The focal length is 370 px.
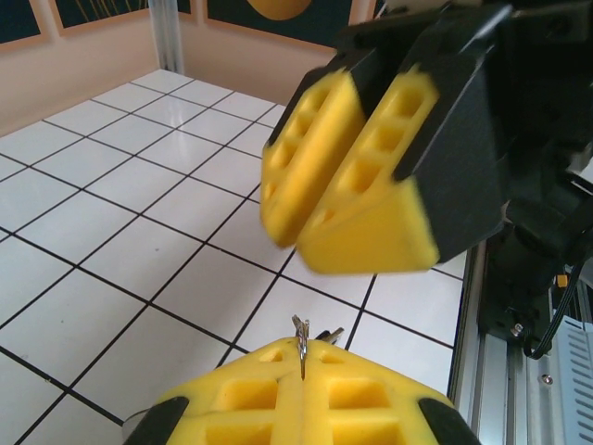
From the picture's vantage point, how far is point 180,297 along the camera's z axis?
1.262 feet

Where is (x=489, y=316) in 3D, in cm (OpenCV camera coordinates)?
(21.0, 9.9, 39.2)

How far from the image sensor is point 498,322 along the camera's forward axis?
38.9 centimetres

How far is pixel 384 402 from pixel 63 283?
410 mm

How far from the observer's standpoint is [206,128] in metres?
0.643

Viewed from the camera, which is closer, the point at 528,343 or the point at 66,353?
the point at 66,353

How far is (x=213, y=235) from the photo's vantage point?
0.454m

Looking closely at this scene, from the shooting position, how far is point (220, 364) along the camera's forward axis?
0.336m

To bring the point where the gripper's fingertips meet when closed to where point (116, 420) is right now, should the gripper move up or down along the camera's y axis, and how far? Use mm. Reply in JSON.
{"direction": "down", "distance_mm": 124}

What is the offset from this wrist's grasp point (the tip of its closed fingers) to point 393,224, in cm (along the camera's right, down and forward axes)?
(2.4, -3.4, 0.2)

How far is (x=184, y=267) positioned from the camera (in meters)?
0.414

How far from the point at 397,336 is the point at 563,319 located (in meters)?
0.203

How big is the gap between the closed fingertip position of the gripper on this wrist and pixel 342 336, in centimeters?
29.0

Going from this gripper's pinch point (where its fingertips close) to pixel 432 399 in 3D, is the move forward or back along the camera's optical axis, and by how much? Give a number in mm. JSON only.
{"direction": "back", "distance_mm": 30}

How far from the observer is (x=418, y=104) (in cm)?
10.2

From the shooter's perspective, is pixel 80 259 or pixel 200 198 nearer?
pixel 80 259

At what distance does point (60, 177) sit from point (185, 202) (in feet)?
0.605

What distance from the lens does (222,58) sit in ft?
2.654

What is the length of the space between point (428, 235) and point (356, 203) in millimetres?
21

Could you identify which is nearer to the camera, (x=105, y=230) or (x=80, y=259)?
(x=80, y=259)

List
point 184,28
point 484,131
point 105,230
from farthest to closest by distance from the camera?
point 184,28 → point 105,230 → point 484,131

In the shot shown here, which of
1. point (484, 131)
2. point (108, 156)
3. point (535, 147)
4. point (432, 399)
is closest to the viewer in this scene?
point (432, 399)

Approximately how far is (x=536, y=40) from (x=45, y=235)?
49.2 cm

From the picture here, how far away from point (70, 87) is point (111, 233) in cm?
39.6

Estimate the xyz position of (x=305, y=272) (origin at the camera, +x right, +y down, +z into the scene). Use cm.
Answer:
(1.2, 5.5, 42.5)

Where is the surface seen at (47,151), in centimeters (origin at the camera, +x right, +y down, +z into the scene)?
(-37.4, -11.0, 54.9)

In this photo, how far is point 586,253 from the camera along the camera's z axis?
34.3cm
